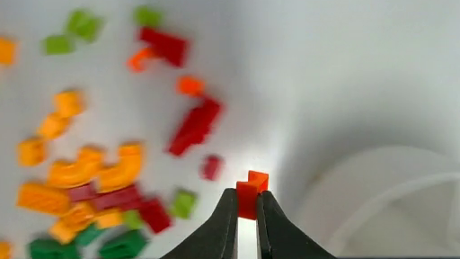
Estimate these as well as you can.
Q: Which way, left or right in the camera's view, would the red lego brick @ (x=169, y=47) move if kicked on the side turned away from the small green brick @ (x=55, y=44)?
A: Left
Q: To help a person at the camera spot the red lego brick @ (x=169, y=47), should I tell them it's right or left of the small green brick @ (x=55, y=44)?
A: Right
